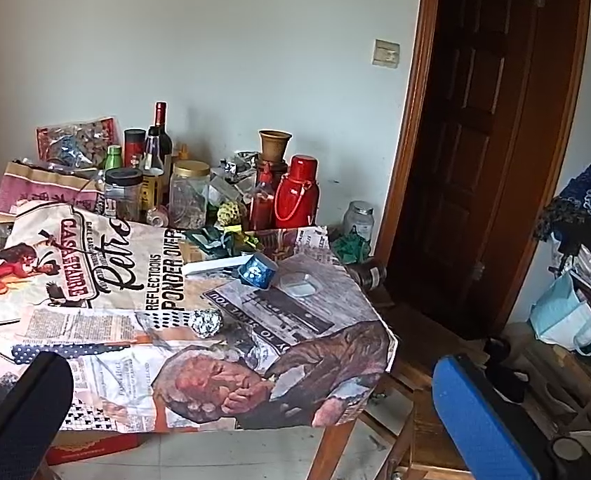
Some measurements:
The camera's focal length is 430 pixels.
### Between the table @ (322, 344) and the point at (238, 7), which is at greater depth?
the point at (238, 7)

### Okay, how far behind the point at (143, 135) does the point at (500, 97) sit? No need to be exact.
0.79 meters

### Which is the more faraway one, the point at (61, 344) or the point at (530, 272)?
the point at (530, 272)

